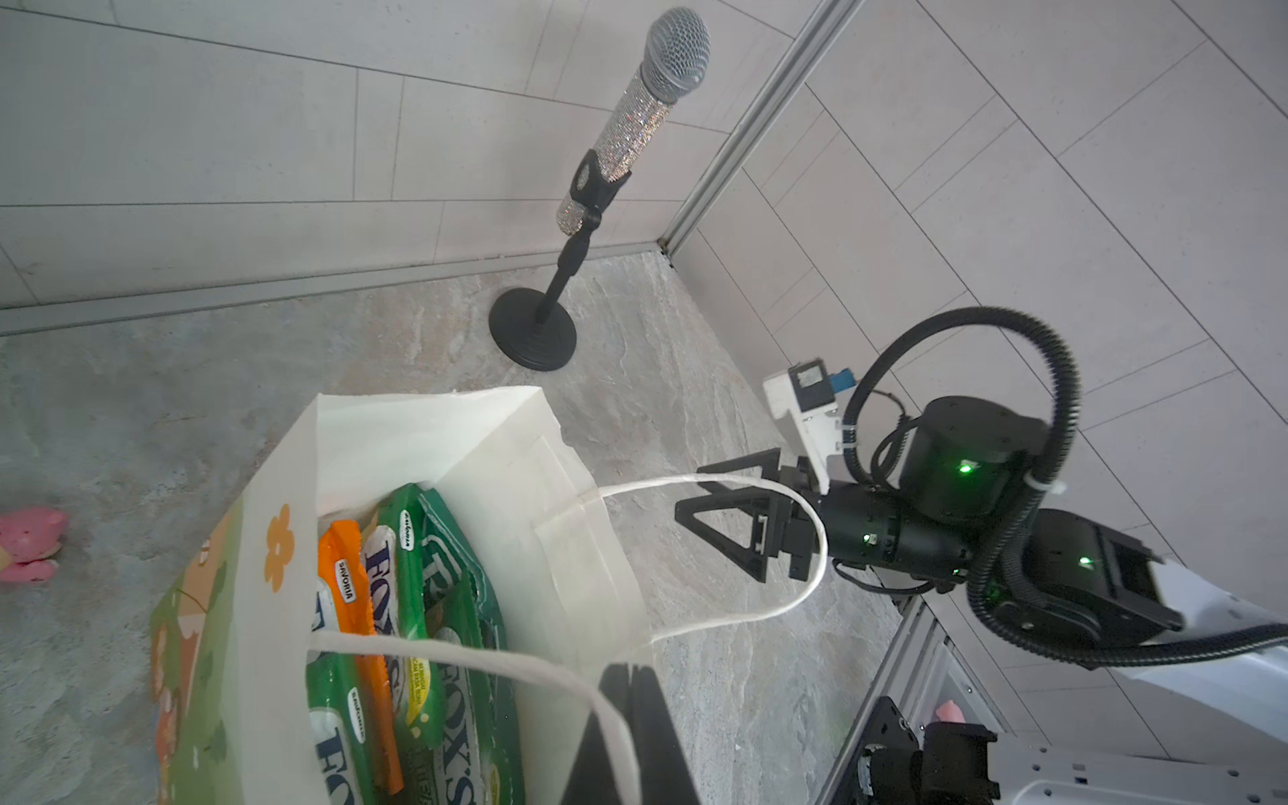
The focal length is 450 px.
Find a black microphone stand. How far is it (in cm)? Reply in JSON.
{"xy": [530, 323], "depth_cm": 56.4}
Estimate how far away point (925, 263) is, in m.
0.61
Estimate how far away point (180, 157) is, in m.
0.33
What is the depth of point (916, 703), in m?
0.63
